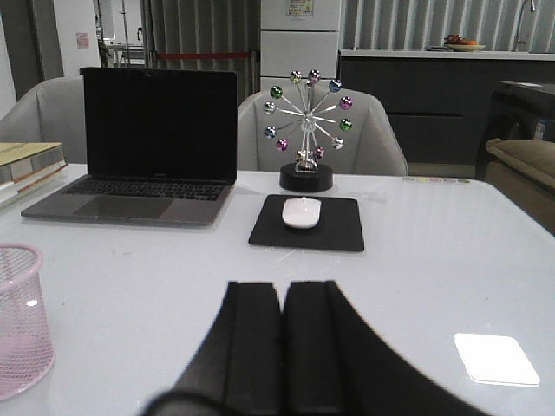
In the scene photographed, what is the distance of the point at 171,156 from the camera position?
830 mm

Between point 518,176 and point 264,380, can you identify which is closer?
point 264,380

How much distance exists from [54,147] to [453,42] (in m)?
3.026

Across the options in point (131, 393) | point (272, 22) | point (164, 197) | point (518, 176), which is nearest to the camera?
point (131, 393)

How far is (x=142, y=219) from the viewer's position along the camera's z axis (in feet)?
2.131

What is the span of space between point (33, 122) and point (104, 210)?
660 mm

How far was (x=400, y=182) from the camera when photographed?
0.852m

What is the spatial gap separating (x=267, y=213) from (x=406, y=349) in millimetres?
347

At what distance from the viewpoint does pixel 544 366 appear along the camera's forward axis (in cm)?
38.0

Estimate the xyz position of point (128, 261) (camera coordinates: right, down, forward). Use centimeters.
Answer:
(-18.7, 8.1, 54.8)

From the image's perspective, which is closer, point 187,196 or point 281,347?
point 281,347

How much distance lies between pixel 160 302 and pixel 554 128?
1.643 m

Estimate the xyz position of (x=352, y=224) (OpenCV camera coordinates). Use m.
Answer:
(0.120, 0.041, 0.657)

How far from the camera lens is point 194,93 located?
2.633 feet

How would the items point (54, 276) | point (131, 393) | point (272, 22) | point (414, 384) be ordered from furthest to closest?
point (272, 22), point (54, 276), point (131, 393), point (414, 384)

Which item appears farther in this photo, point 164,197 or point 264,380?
point 164,197

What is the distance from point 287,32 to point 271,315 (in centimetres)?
317.6

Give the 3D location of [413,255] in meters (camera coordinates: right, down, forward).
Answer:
(0.185, 0.076, 0.572)

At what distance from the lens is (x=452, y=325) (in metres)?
0.432

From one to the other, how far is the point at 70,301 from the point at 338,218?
1.291 ft

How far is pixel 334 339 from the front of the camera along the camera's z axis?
0.092 metres

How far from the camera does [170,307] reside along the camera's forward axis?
0.457 meters

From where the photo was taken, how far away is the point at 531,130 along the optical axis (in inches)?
66.28
